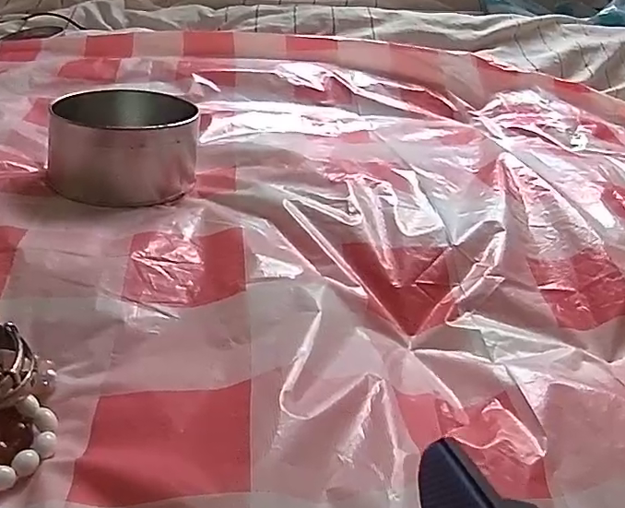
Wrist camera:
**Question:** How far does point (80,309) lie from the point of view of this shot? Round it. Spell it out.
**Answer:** twenty-three centimetres

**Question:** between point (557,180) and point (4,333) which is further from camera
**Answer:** point (557,180)

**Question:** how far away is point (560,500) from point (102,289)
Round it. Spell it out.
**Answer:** twenty-one centimetres

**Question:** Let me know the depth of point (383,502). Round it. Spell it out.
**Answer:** fifteen centimetres

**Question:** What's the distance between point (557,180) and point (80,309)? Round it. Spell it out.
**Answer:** thirty-four centimetres

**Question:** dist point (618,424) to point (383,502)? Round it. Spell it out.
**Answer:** eleven centimetres

